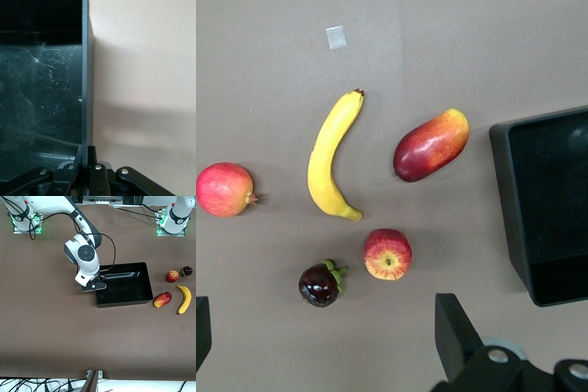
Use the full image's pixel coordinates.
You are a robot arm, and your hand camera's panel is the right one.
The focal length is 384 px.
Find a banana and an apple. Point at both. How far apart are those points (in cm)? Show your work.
Banana: pixel (321, 158), depth ≈ 53.5 cm
Apple: pixel (386, 255), depth ≈ 51.6 cm
Difference in the image plane ≈ 15.7 cm
Depth difference = 53.5 − 51.6 = 1.9 cm
Distance = √(difference in the image plane² + depth difference²) = √(15.7² + 1.9²) = 15.8 cm
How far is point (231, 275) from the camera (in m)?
0.60
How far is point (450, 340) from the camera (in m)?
0.13
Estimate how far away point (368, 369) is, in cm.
61.0
